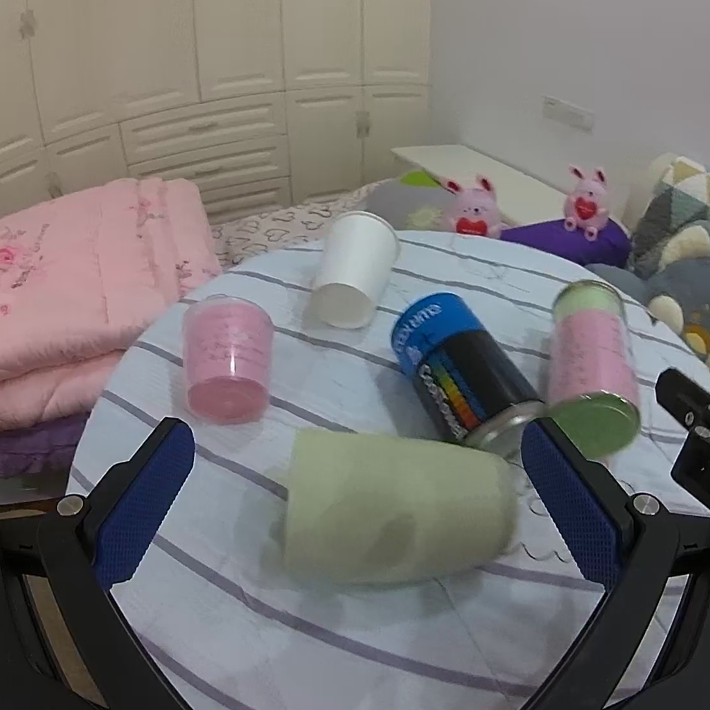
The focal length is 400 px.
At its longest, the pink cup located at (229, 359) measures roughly 87 mm.
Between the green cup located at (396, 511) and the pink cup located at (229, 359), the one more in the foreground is the green cup.
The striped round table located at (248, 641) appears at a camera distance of 139 mm.
